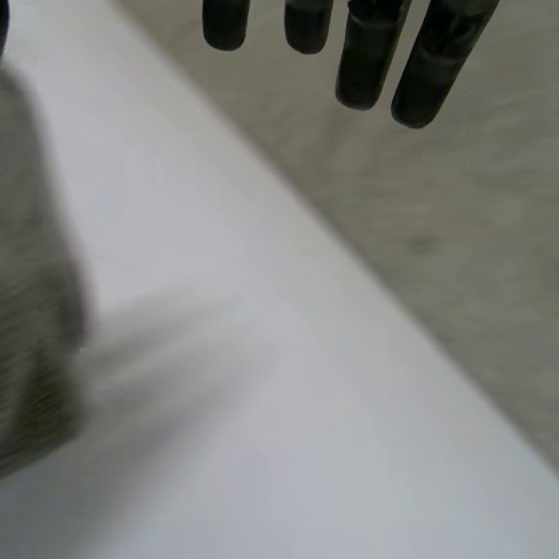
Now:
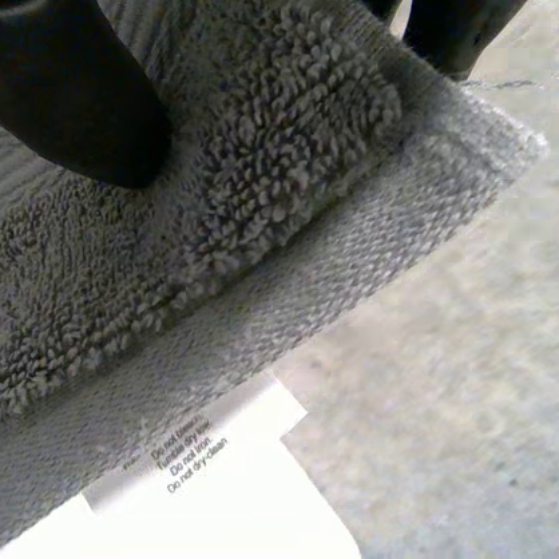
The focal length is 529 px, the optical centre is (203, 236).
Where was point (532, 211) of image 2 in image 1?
out of view
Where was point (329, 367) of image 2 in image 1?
out of view
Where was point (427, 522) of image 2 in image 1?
out of view
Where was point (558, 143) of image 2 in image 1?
out of view
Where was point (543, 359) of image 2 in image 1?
out of view
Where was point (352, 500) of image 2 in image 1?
out of view
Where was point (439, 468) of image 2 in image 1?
out of view
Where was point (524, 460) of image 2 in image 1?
out of view
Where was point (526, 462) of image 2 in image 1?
out of view
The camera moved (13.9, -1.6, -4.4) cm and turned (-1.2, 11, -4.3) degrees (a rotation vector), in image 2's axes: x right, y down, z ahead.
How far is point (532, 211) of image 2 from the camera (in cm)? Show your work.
Same point in image 1: out of view, so can't triangulate
Depth ≈ 55.2 cm
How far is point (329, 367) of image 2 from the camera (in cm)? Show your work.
Same point in image 1: out of view, so can't triangulate
Depth ≈ 66.4 cm
